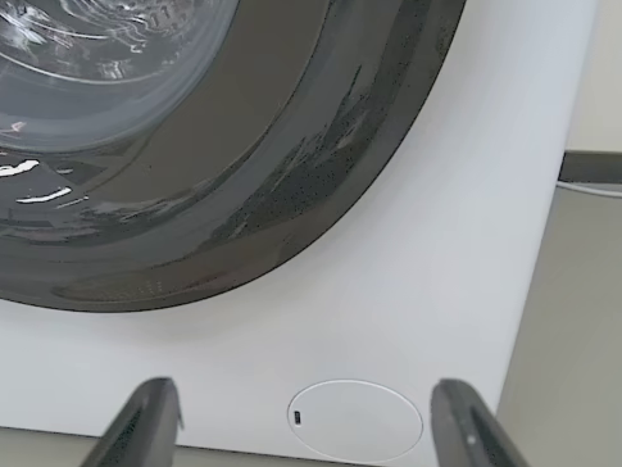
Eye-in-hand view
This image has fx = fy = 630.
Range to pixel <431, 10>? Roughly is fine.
28 cm.

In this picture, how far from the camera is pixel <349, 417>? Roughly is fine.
49 cm.

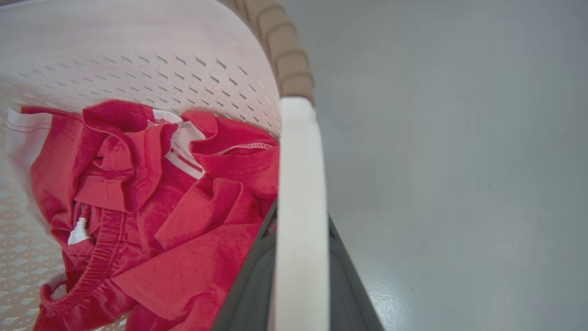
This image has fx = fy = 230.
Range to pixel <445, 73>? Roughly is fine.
17 cm.

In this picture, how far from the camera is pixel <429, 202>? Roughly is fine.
17 cm.

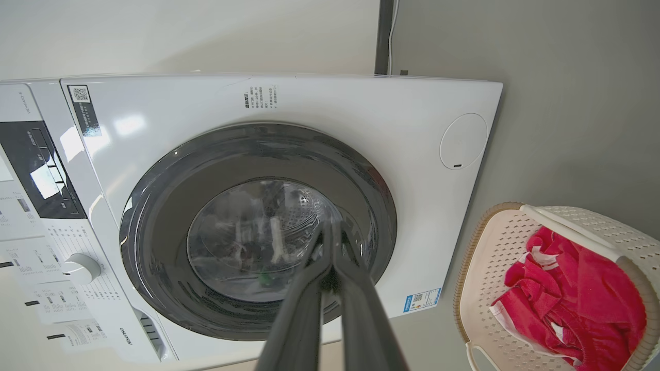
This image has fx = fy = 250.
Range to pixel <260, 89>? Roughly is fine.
38 cm.

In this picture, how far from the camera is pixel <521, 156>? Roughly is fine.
46 cm.

